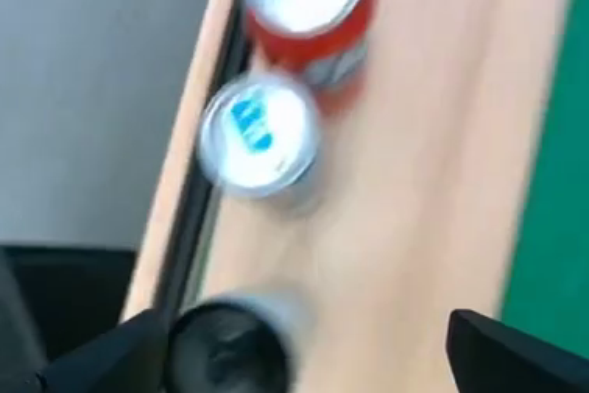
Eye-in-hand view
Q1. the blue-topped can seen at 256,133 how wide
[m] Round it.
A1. Close to 0.05m.

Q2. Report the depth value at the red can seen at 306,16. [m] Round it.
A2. It's about 0.23m away.

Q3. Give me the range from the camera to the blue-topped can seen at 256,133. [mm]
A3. That's 210mm.

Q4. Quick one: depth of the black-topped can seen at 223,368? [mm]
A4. That's 182mm.

